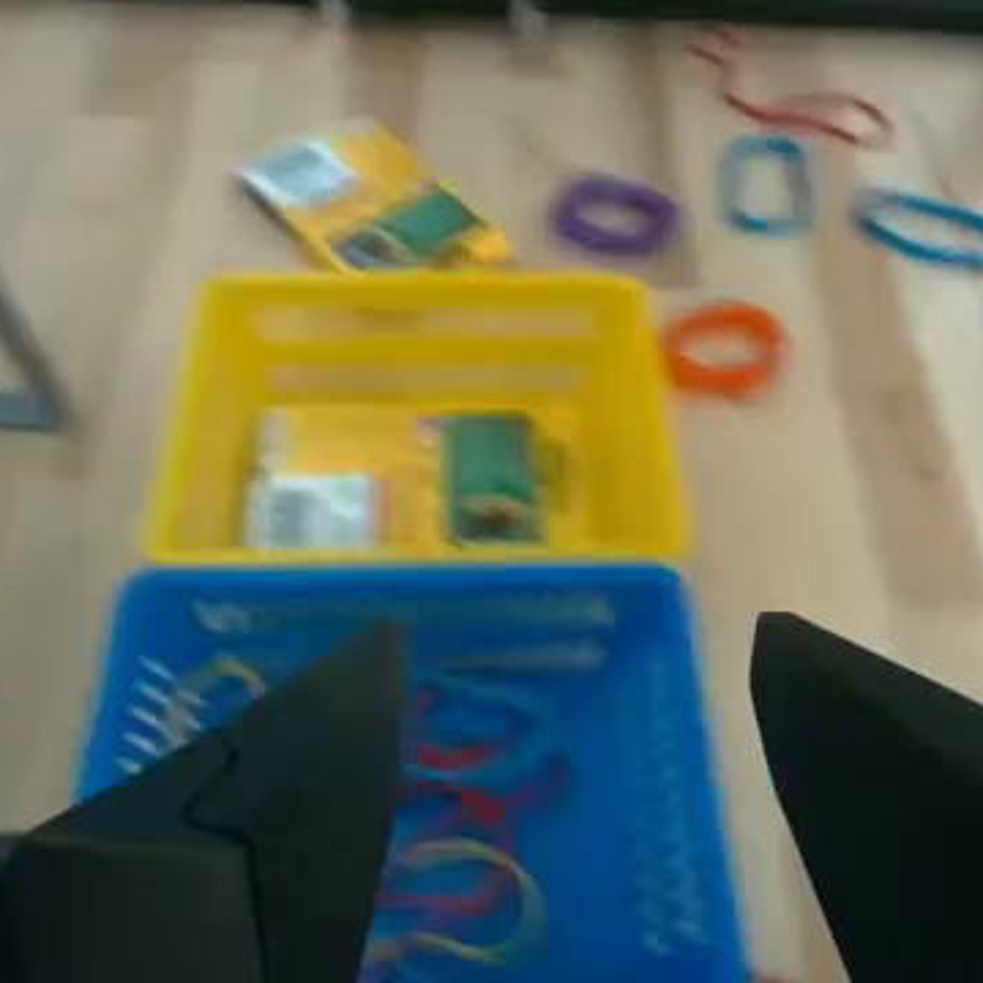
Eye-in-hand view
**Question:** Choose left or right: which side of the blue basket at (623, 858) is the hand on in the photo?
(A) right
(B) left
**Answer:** (B)

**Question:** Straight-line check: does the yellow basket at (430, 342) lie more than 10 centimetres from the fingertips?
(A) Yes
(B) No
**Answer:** (A)

